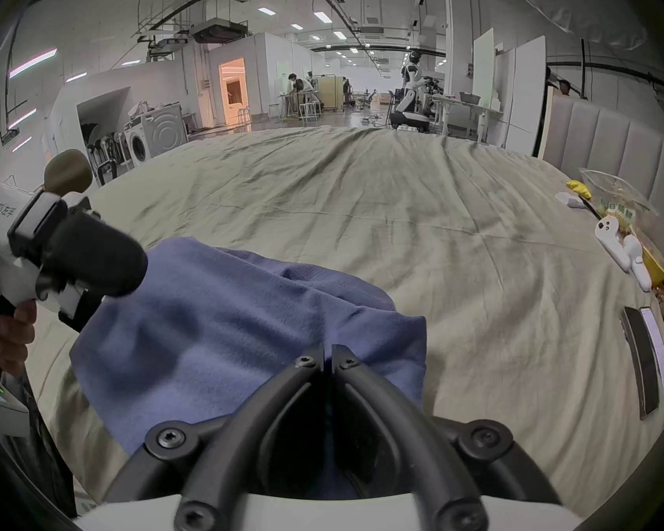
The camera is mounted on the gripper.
In camera coordinates, the spot at <493, 156> has a depth of 21.7 inches.
In this photo, of the spot at <511, 302> and the spot at <407, 370>, the one closer to the camera is the spot at <407, 370>.
Of the spot at <386, 121> and the spot at <472, 141>, the camera is closer to the spot at <472, 141>.
The segment joining the spot at <511, 302> and the spot at <493, 156> has a length of 26.4 inches.
The camera sees the spot at <349, 150> at a depth of 19.5 inches.
